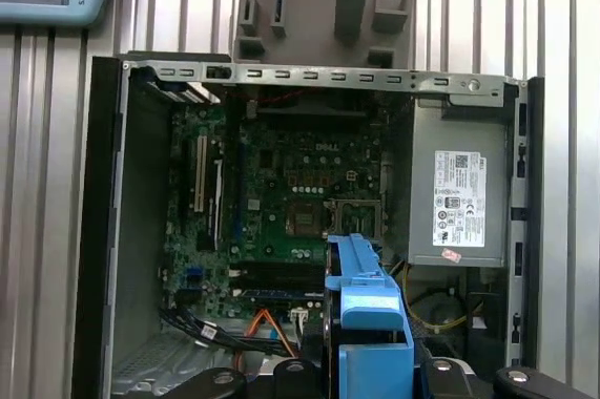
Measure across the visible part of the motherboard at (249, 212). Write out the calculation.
Real size ~ 24.5 cm
Opposite edges: (168, 207), (384, 221)
Size in pixels = sqrt((384 - 168)**2 + (221 - 207)**2) = 216 px
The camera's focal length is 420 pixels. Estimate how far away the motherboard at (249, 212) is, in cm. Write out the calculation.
Distance from the camera = focal length * real size / size in pixels = 420 * 24.5 / 216 = 47.6 cm
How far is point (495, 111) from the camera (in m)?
0.338
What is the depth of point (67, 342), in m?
0.489
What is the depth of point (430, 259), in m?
0.338
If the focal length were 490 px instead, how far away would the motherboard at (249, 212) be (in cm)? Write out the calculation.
Distance from the camera = focal length * real size / size in pixels = 490 * 24.5 / 216 = 55.6 cm
